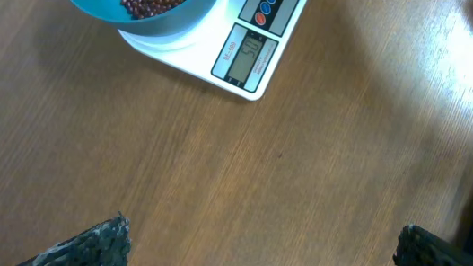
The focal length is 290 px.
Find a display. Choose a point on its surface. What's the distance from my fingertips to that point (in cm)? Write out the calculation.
Where the fingertips would meet: at (265, 238), depth ≈ 9.5 cm
Display: at (250, 48), depth ≈ 33.2 cm
Ahead = object depth - fingertip depth = 33.2 - 9.5 = 23.7 cm
Right of the fingertips ≈ -1.9 cm
Down from the fingertips ≈ -13.2 cm
Distance = √(ahead² + right² + down²) = √(23.7² + (-1.9)² + (-13.2)²) = 27.2 cm
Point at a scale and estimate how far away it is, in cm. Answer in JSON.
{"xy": [228, 50], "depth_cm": 33.1}
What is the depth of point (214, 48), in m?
0.33
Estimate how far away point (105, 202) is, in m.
0.34
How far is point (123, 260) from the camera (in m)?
0.09
